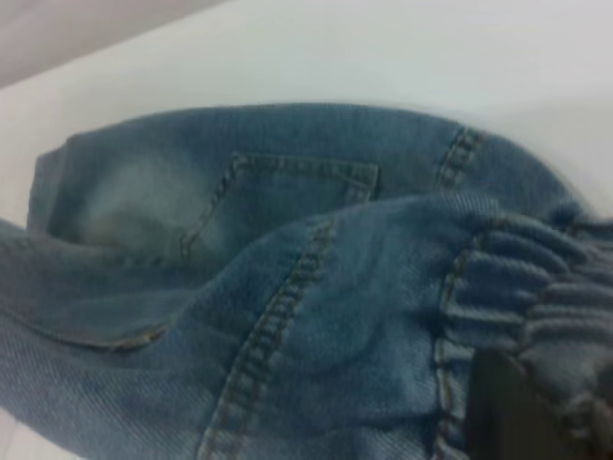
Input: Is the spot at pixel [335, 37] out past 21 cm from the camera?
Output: Yes
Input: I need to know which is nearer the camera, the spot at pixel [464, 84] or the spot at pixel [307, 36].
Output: The spot at pixel [464, 84] is closer.
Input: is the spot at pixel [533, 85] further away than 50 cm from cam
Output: No
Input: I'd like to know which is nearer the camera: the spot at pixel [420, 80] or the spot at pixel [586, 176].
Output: I'd say the spot at pixel [586, 176].
